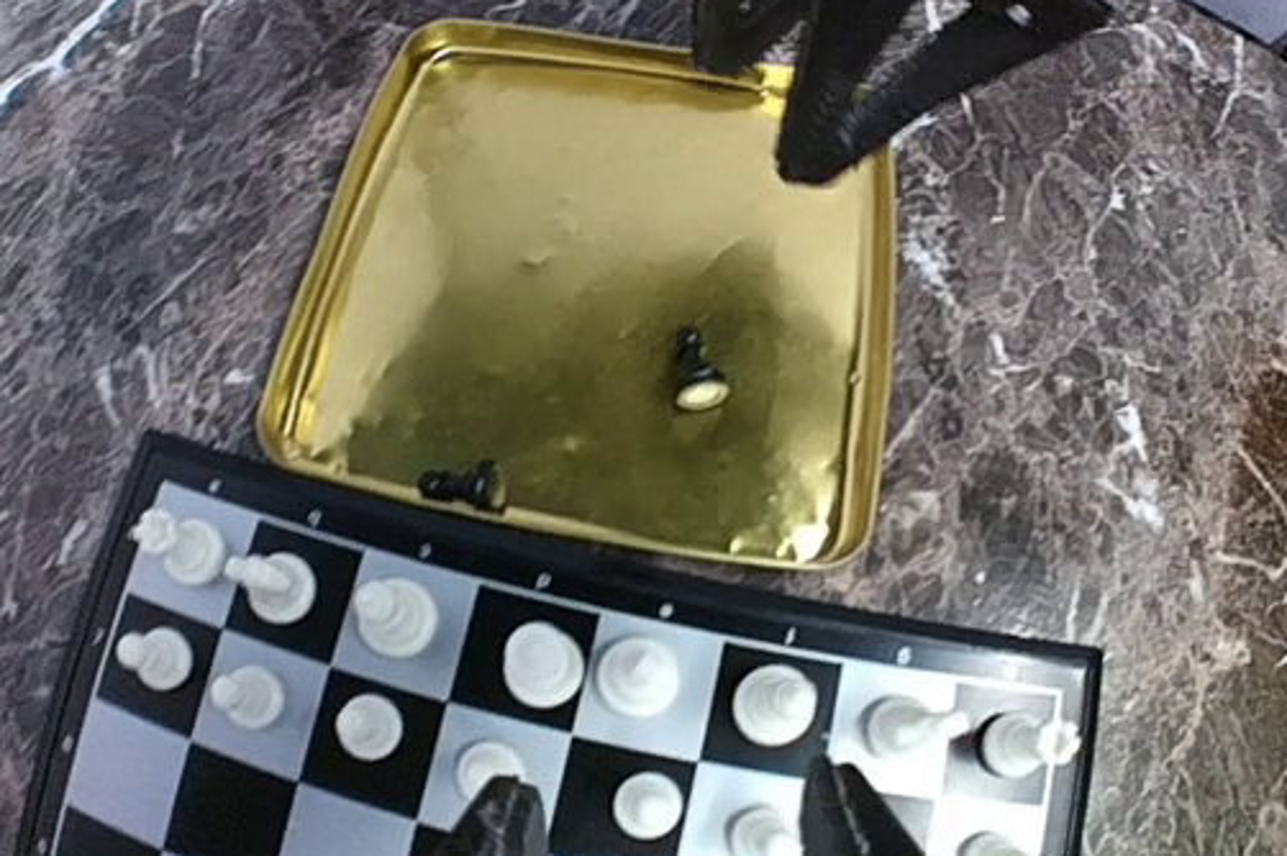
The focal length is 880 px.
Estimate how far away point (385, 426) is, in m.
0.24
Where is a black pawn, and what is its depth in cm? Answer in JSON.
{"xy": [703, 388], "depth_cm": 24.8}
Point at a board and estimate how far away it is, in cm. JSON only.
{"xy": [183, 831], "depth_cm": 17.7}
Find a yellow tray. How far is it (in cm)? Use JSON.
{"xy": [560, 198], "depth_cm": 28.3}
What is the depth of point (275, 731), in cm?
19.2
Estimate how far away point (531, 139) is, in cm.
29.4
